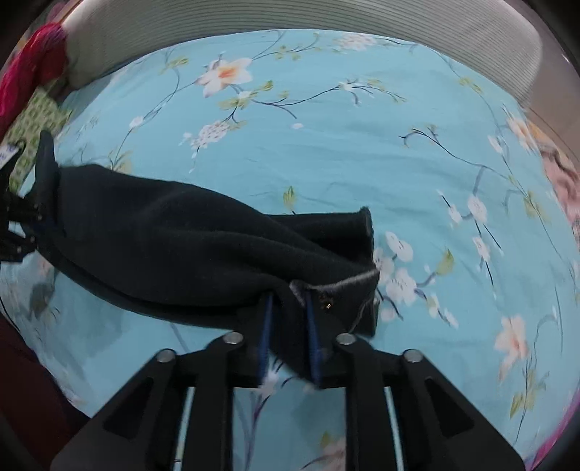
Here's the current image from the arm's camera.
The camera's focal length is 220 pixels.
I'd like to know the distance between the surface at x=289, y=62 and the surface at x=447, y=104.
Answer: 0.226 meters.
What is the depth value of the surface at x=447, y=104?
Answer: 0.190 meters.
What's the spatial distance between the surface at x=239, y=65 and the surface at x=242, y=83?
Answer: 0.060 meters.
Where along the depth axis is the surface at x=239, y=65, counting from the camera?
Answer: 0.265 meters.
depth from camera for the surface at x=135, y=138
Answer: 0.241 meters.
How far back from the lens is the surface at x=209, y=77?
Answer: 0.267 meters.
